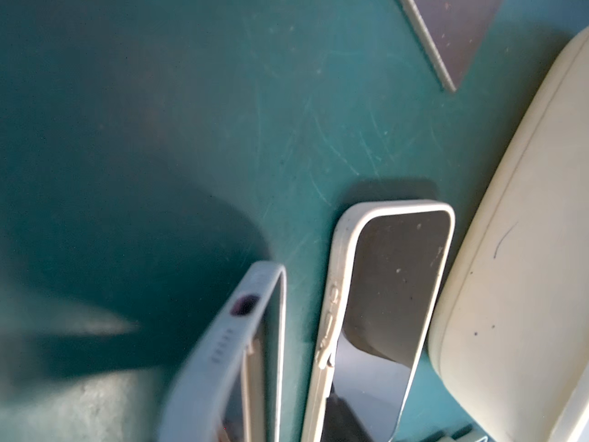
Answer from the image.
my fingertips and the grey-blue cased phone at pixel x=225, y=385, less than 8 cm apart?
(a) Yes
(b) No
a
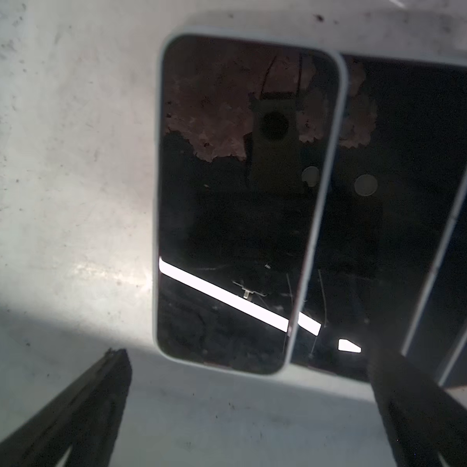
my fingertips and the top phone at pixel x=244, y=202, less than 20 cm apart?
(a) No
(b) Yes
b
